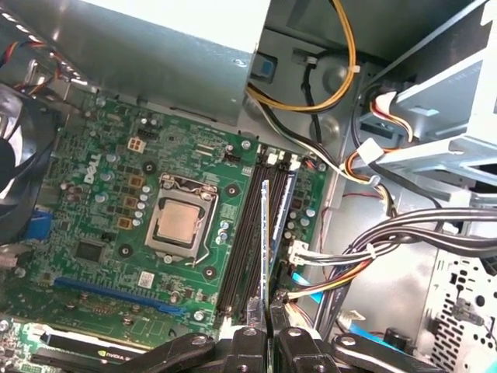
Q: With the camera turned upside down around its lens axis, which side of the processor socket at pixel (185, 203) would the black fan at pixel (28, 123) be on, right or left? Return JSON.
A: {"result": "right"}
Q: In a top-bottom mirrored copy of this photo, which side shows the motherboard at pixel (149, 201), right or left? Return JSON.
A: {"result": "left"}
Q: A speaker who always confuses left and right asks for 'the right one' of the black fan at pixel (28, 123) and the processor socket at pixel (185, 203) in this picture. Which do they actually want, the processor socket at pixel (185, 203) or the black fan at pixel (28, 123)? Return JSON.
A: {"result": "the black fan"}
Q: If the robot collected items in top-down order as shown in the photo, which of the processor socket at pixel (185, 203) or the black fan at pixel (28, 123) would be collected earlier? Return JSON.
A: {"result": "the black fan"}
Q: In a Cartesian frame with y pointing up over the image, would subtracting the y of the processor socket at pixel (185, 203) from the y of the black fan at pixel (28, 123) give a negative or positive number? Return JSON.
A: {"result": "positive"}
